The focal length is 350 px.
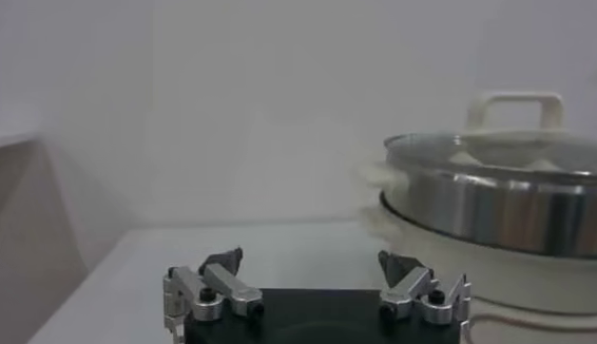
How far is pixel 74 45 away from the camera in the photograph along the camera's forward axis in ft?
2.14

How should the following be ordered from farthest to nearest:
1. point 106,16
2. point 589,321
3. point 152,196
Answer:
point 152,196, point 106,16, point 589,321

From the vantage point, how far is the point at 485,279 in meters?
0.33

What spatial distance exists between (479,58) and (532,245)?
553 millimetres

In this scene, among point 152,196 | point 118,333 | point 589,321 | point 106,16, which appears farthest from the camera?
point 152,196

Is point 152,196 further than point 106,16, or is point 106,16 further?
point 152,196

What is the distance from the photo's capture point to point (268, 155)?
0.73 metres

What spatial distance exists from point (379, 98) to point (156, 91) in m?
0.45

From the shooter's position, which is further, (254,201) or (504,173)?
(254,201)

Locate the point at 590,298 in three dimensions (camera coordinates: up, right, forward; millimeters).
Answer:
(-108, 250, 295)

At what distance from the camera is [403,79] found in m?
0.72

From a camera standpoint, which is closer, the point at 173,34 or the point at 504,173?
the point at 504,173

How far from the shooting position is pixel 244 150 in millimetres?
723

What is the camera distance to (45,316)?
0.79m

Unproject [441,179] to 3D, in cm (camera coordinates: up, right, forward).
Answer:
(-0.8, 14.0, 34.1)

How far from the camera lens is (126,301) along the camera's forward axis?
1.621 ft

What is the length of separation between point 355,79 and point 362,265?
0.37 metres

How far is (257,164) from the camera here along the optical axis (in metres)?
0.73

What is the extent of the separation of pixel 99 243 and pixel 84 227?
1.80 inches

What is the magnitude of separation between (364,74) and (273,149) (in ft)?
0.79

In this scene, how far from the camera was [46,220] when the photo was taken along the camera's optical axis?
73.1 centimetres

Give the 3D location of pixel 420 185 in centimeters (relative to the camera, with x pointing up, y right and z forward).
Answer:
(-1.4, 12.7, 36.1)

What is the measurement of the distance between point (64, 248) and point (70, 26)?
458 millimetres
